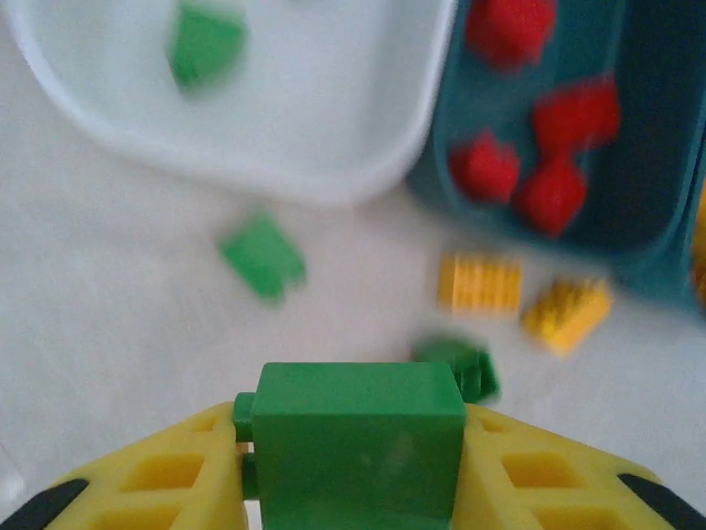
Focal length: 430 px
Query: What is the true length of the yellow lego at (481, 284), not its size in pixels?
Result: I make the yellow lego at (481, 284) about 51 millimeters.
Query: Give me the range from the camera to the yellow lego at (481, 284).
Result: It's roughly 263 millimeters from the lens.
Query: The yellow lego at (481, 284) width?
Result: It's about 34 millimeters across.
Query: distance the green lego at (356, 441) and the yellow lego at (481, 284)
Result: My estimate is 207 millimeters.
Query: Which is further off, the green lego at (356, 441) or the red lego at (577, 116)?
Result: The red lego is the more distant one.
